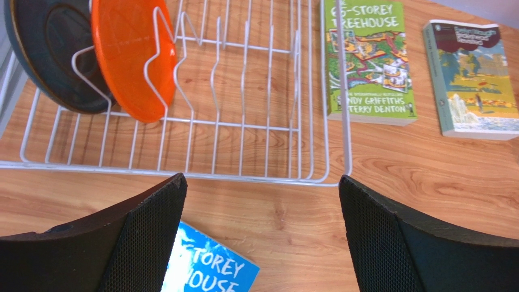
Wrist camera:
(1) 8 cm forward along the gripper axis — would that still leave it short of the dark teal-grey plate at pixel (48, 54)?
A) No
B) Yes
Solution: B)
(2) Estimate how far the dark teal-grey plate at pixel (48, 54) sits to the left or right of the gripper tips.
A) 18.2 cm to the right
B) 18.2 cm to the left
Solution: B)
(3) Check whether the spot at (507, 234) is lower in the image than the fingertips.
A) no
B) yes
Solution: B)
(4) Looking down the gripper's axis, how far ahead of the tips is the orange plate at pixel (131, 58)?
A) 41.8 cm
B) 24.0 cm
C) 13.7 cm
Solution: C)
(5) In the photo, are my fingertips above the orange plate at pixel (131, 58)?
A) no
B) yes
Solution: A)
